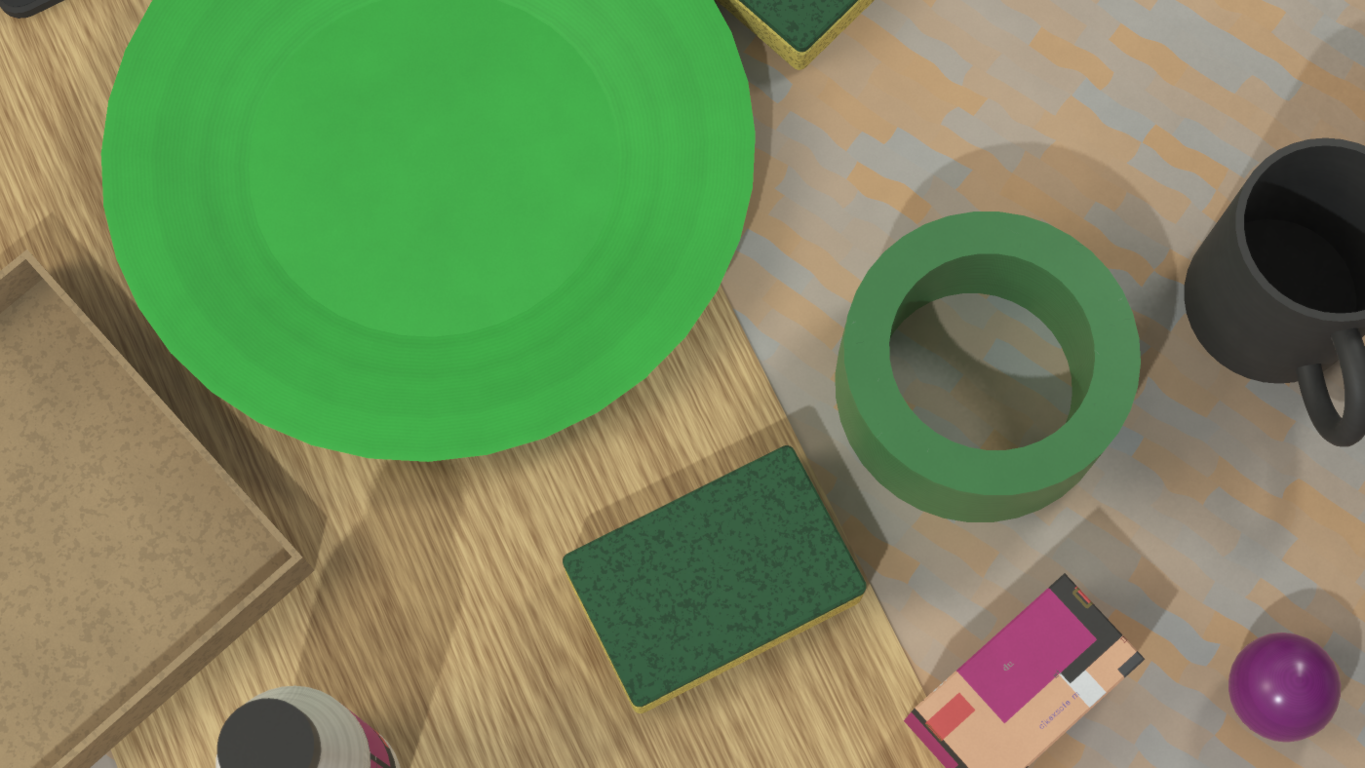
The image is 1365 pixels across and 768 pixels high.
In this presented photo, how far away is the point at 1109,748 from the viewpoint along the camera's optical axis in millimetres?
791

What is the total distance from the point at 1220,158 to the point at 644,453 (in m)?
0.262

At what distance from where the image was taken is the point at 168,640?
0.798 meters

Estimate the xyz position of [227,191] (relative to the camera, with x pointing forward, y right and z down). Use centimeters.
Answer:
(84.3, -18.1, -7.7)

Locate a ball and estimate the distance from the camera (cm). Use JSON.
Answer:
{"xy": [1284, 687], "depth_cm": 75.8}

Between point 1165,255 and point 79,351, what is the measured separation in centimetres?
43.0

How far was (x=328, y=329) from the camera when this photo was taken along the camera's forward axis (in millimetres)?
827

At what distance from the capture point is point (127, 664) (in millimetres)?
796

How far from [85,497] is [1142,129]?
1.452ft

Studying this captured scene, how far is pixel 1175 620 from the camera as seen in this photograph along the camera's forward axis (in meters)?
0.804

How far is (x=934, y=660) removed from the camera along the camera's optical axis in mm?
800

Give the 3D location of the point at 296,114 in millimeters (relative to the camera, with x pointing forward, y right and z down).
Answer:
(854, -155, -109)

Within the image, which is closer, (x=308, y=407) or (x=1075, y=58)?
(x=308, y=407)

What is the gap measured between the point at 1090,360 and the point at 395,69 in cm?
30.2

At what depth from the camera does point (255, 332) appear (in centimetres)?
82.1

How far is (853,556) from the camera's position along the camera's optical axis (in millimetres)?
810

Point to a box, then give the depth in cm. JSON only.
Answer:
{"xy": [1026, 683], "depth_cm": 75.4}

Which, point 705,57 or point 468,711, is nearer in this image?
point 468,711
